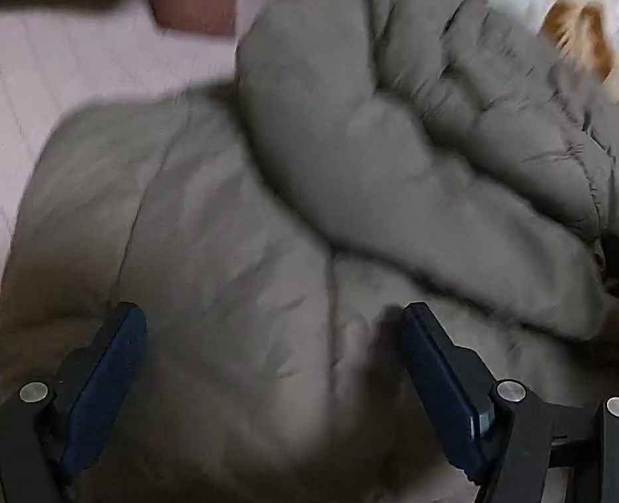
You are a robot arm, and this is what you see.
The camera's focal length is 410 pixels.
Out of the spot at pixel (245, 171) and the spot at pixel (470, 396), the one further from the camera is the spot at pixel (245, 171).
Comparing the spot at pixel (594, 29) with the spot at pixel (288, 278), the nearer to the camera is the spot at pixel (288, 278).
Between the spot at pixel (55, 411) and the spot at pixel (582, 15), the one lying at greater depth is the spot at pixel (582, 15).
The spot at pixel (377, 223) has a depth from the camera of 0.137 m.
